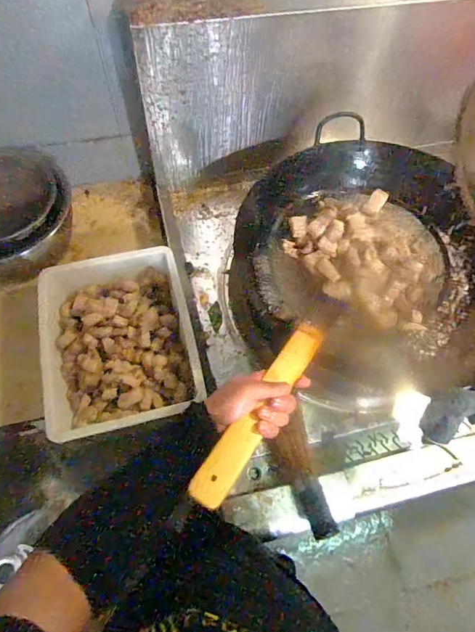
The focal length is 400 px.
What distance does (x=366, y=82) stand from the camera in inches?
43.12

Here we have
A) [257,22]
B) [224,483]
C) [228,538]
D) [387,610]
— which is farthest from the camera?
[387,610]

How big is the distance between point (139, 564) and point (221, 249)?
2.205 feet

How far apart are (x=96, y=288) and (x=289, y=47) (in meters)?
0.619

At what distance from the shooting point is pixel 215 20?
0.706 metres

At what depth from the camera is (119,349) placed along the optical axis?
78.9 centimetres

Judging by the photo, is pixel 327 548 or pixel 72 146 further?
pixel 327 548

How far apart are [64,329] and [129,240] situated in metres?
0.303

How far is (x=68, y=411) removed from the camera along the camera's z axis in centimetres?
76.3

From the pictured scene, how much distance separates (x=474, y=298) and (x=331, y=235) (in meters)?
0.347

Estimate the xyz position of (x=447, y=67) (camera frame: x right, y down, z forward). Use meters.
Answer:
(0.569, -0.673, 1.100)

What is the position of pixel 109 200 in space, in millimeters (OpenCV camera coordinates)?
(-348, -314, 1096)

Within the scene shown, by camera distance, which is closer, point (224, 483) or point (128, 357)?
point (224, 483)

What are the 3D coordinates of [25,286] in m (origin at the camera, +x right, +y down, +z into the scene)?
(-0.462, -0.063, 0.875)

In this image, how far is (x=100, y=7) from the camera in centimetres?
76.5

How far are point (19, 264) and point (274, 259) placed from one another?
53.8 centimetres

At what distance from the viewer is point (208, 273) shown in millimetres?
942

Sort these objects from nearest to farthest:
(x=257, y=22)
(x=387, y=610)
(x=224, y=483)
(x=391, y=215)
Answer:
(x=224, y=483) → (x=257, y=22) → (x=391, y=215) → (x=387, y=610)

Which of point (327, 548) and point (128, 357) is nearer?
point (128, 357)

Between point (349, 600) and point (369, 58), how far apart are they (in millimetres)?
1654

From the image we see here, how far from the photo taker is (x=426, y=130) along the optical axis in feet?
3.957

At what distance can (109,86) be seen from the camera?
0.893 meters

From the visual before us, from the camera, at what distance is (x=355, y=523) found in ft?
4.710
